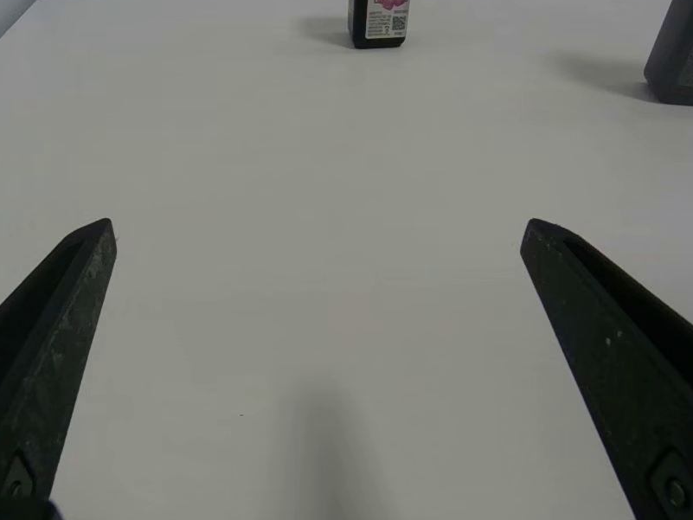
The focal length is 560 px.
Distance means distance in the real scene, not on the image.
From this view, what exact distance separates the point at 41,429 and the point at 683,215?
317 mm

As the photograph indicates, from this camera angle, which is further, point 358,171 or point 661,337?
point 358,171

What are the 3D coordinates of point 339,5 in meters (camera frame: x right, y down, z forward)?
(-0.007, -0.236, 0.514)

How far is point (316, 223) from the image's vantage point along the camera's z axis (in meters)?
0.29

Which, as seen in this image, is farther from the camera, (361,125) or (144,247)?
(361,125)

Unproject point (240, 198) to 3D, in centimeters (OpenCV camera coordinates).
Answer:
(-5.9, -3.4, 30.5)

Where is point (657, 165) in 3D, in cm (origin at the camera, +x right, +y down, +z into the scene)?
(17.3, -5.3, 33.7)

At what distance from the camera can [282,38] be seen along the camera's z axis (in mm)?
459

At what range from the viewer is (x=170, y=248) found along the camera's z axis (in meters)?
0.27

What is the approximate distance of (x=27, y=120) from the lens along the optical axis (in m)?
0.36

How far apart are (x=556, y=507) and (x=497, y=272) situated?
0.11m

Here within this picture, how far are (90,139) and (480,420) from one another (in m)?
0.29

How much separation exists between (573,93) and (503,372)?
0.24 m

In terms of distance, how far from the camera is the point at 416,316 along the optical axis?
0.25 m

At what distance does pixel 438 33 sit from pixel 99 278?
1.406ft

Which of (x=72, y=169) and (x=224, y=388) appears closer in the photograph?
(x=224, y=388)

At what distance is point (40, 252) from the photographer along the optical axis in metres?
0.27

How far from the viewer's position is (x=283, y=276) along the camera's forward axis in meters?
0.26

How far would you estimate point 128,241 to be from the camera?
0.28 m

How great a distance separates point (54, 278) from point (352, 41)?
1.293 ft

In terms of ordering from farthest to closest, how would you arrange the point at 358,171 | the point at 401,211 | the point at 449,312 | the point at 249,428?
1. the point at 358,171
2. the point at 401,211
3. the point at 449,312
4. the point at 249,428

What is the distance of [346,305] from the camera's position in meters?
0.25

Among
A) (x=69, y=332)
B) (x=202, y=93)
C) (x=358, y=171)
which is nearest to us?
(x=69, y=332)
